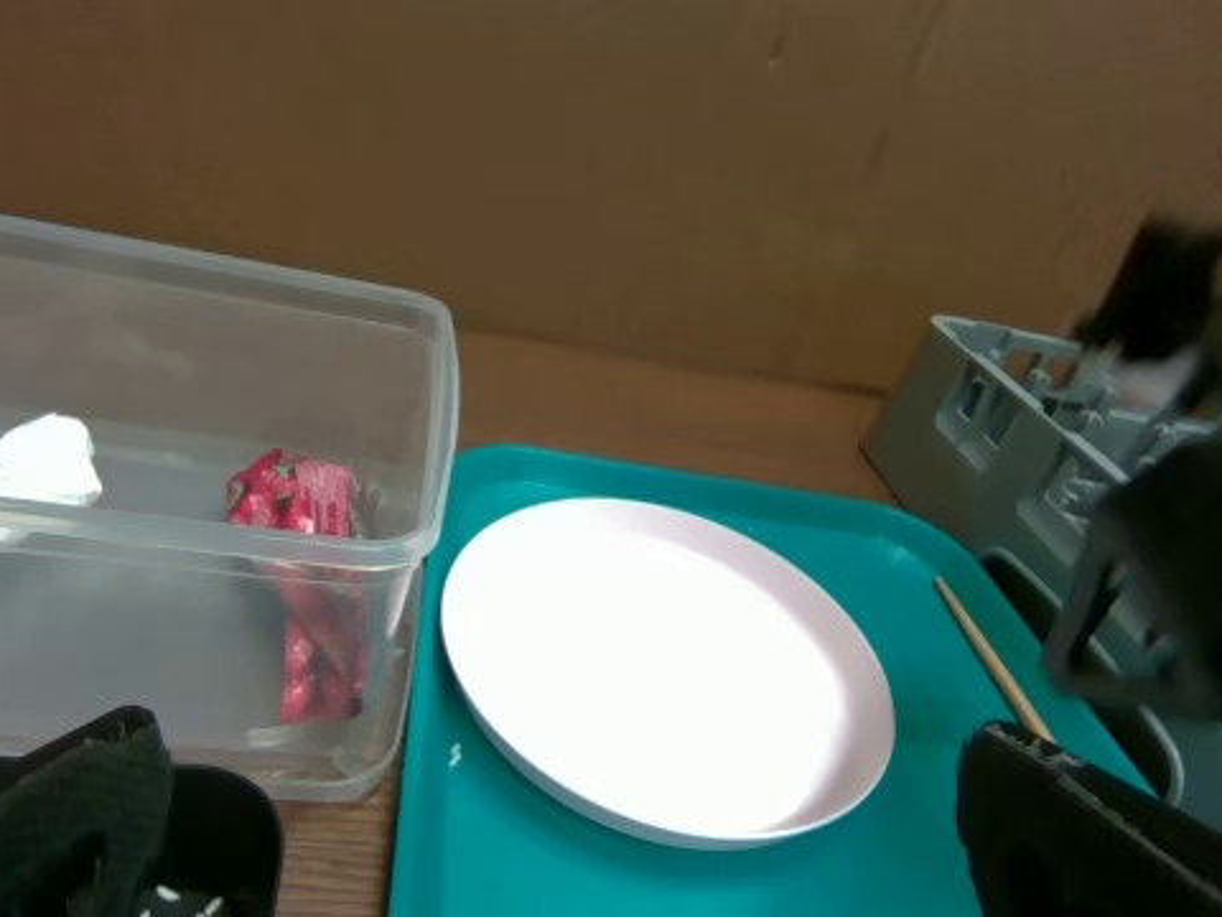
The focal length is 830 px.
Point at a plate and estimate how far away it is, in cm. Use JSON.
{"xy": [670, 671], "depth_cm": 34.2}
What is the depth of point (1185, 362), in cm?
23.6
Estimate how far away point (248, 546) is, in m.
0.205
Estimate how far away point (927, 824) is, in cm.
31.0
